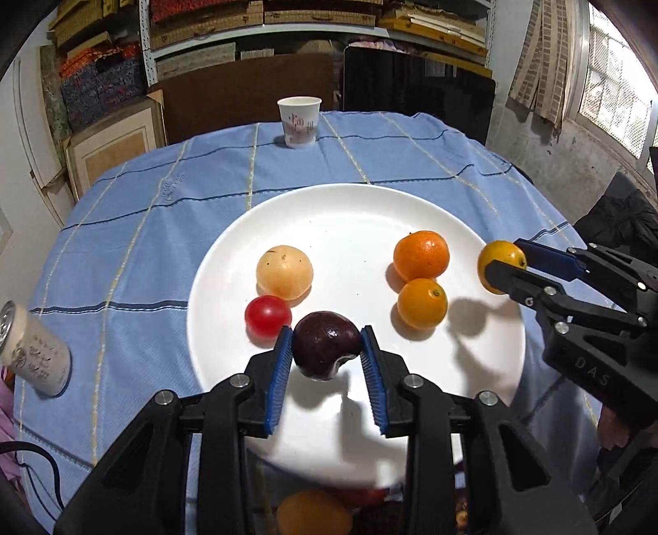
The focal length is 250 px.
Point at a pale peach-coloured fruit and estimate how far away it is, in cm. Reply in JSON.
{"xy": [285, 273], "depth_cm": 17.6}
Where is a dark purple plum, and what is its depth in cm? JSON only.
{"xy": [325, 344], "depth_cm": 10.6}
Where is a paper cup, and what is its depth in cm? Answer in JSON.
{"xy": [299, 122], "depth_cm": 35.6}
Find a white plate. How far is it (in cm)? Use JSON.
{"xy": [350, 210], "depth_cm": 25.1}
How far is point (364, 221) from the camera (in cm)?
24.9
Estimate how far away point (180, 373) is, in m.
0.158
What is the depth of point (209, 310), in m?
0.163
